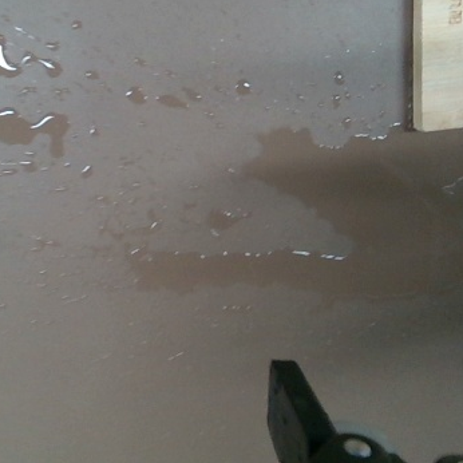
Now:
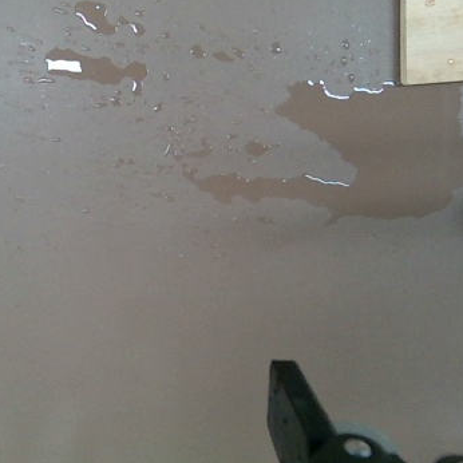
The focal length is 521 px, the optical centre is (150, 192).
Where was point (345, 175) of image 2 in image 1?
[339, 247]
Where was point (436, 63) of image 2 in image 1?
[462, 101]
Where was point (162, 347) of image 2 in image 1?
[112, 462]
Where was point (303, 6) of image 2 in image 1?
[279, 27]
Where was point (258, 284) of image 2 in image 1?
[231, 385]
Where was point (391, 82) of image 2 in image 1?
[401, 124]
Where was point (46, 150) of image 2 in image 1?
out of view
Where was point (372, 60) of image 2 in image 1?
[375, 98]
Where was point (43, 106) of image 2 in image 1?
out of view
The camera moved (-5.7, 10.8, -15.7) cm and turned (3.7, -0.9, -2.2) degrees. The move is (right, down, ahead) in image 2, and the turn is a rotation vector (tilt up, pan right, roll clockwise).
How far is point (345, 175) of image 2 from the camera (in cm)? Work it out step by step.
In image 1: (339, 247)
Lens distortion: small
Without the rotation = (339, 247) rotated by (-3.7, 0.9, 2.2) degrees = (347, 289)
Shift in y = 289 - 175 = 114 px
Pixels from centre = 289 - 192 = 97 px
Depth = (focal length * move down - pixels from centre * move ahead) / shift = (521 * 10.8 - 97 * (-15.7)) / 114 = (5626.8 - (-1522.9)) / 114 = 7149.7 / 114 = 62.7 cm
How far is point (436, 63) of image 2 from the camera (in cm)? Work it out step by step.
In image 1: (462, 101)
Lens distortion: small
Without the rotation = (462, 101) rotated by (-3.7, 0.9, 2.2) degrees = (473, 147)
Shift in y = 147 - 63 = 84 px
Pixels from centre = 147 - 192 = -45 px
Depth = (focal length * move down - pixels from centre * move ahead) / shift = (521 * 10.8 - (-45) * (-15.7)) / 84 = (5626.8 - 706.5) / 84 = 4920.3 / 84 = 58.6 cm
